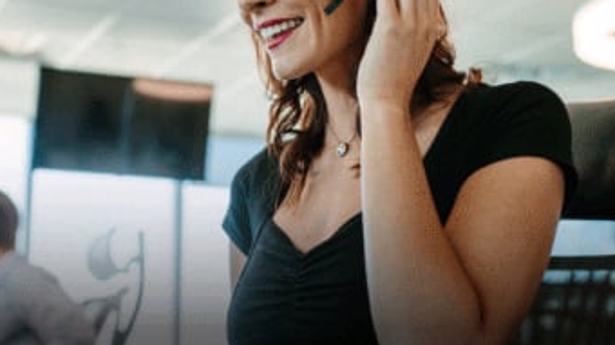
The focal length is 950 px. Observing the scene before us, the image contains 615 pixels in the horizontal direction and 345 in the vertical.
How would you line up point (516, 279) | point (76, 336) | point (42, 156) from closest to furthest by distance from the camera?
point (516, 279)
point (76, 336)
point (42, 156)

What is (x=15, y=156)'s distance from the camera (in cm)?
566

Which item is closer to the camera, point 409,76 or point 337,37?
point 409,76

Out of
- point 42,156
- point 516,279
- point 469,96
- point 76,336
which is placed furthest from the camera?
point 42,156

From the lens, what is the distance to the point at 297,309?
2.56 ft

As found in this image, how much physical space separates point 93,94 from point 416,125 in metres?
2.26

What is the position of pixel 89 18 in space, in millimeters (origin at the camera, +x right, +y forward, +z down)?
(-1029, 4418, -726)

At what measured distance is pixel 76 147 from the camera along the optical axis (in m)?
2.90

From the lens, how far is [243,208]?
3.21 feet

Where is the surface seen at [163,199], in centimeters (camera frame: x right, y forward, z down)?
(-57, 371, 11)

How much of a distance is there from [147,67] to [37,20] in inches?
32.9

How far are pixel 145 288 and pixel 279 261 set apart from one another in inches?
34.5

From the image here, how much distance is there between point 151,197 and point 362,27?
3.04 metres

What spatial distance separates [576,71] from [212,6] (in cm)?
207

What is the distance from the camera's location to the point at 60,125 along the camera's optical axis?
9.34 ft

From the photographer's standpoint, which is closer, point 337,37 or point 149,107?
point 337,37

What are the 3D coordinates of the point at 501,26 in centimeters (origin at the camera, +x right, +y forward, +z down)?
(90, 450, -68)

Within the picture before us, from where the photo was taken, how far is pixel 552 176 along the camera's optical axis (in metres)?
0.71

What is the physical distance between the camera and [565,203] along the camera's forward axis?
0.75 m

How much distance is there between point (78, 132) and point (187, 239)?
1.86 m

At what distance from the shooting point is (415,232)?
618 mm

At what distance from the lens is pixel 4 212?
178 cm

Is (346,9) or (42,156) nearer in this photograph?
(346,9)
